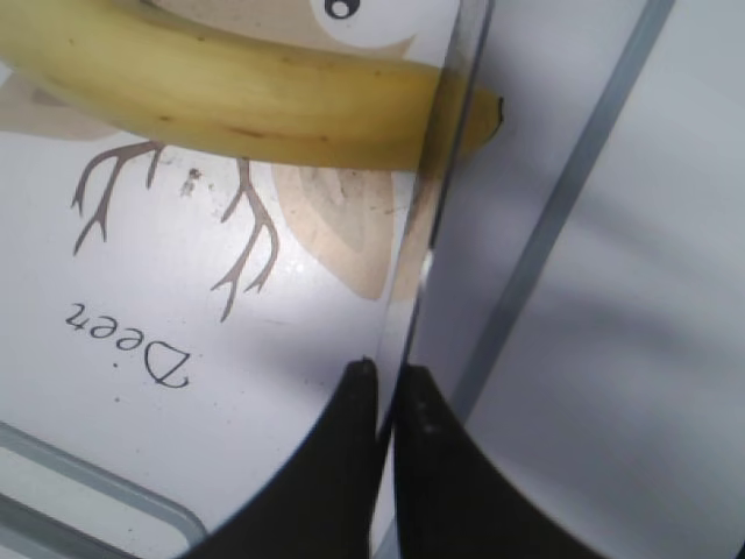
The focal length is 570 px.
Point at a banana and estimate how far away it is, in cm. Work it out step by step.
Position in the image: (175, 80)
Endpoints: (195, 148), (221, 32)
Apparent size = √((221 − 195)² + (148 − 32)²) = 119 px
True size ≈ 3.2 cm
Distance = focal length × true size ÷ apparent size = 570 × 3.2 ÷ 119 = 15.3 cm
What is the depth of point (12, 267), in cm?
20.0
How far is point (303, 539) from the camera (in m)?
0.064
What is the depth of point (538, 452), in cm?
20.6
